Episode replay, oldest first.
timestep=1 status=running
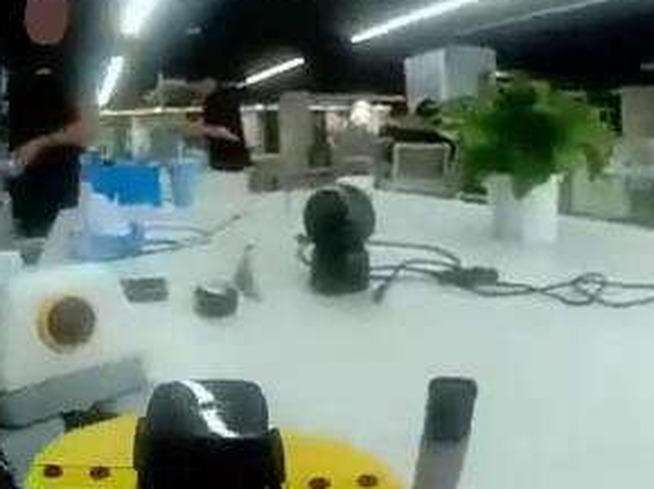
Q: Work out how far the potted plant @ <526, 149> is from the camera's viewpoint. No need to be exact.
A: About 76 cm
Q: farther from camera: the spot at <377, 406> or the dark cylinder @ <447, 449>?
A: The spot at <377, 406>
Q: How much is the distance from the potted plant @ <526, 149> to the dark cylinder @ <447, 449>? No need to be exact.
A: About 67 cm
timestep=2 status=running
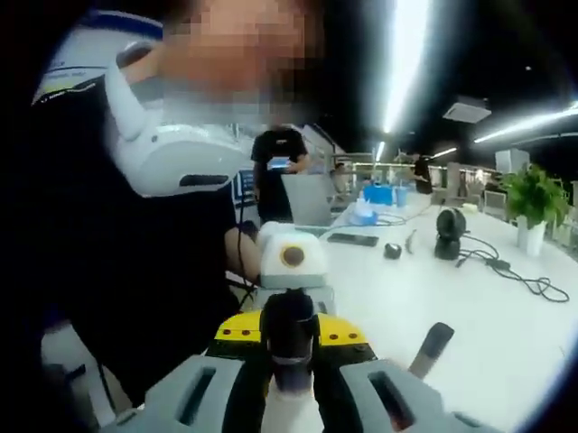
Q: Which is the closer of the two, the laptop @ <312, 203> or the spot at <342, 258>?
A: The spot at <342, 258>
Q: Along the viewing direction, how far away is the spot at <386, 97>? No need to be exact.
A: About 264 cm
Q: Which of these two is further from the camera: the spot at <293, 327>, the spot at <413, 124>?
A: The spot at <413, 124>
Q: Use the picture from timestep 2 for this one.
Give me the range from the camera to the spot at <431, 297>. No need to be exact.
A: About 27 cm
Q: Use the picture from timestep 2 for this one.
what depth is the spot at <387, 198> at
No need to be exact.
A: About 131 cm
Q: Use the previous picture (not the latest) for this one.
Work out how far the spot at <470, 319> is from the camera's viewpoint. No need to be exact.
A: About 51 cm
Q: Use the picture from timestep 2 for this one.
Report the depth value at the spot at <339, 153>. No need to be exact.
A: About 506 cm
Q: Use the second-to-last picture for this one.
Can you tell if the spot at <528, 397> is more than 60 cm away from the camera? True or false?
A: False
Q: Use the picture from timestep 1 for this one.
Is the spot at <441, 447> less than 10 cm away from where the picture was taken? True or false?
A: False
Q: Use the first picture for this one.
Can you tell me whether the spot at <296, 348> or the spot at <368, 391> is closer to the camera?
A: The spot at <368, 391>
